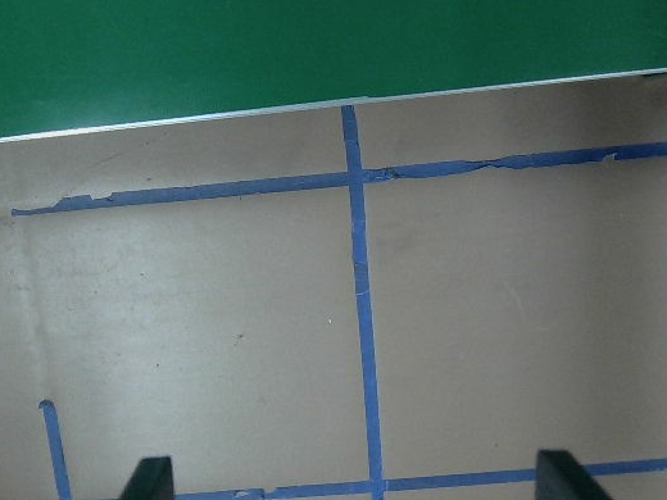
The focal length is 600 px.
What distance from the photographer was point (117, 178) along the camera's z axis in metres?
0.418

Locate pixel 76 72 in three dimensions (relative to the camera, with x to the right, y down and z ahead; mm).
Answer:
(-149, -103, 338)

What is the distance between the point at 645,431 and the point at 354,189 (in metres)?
0.291

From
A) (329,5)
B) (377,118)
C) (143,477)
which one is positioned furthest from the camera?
(377,118)

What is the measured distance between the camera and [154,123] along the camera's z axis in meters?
0.344

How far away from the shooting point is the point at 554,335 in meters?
0.448

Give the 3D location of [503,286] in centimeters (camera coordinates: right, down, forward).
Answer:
(12.4, 2.7, 44.0)

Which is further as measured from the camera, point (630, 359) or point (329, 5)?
point (630, 359)

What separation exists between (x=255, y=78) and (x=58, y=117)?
11.8 centimetres

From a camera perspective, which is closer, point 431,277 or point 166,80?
point 166,80

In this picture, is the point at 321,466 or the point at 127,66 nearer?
the point at 127,66

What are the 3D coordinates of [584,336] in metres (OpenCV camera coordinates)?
(0.185, 0.064, 0.449)

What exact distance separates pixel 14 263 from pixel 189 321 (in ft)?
0.441

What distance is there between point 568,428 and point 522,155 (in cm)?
21.2

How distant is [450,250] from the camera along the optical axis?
1.424 ft

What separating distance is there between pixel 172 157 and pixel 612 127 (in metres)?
0.307

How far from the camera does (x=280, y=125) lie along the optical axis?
1.359 ft

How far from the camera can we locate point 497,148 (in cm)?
42.1

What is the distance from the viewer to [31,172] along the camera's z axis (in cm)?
41.5

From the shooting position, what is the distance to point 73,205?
42.0 cm

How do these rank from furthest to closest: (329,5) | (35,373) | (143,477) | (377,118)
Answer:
1. (35,373)
2. (377,118)
3. (329,5)
4. (143,477)

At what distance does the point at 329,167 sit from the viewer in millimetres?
420

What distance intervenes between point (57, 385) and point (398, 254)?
0.908ft
